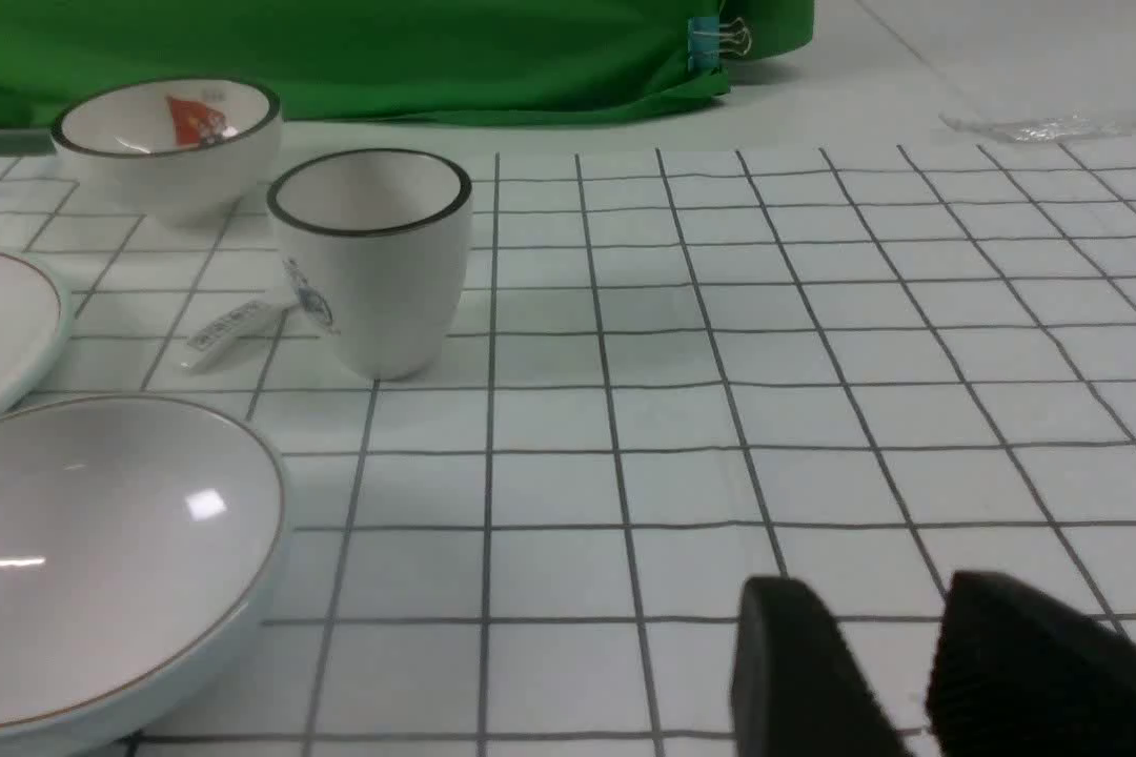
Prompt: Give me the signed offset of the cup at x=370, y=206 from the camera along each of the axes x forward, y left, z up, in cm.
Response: [40.5, 6.6, 8.1]

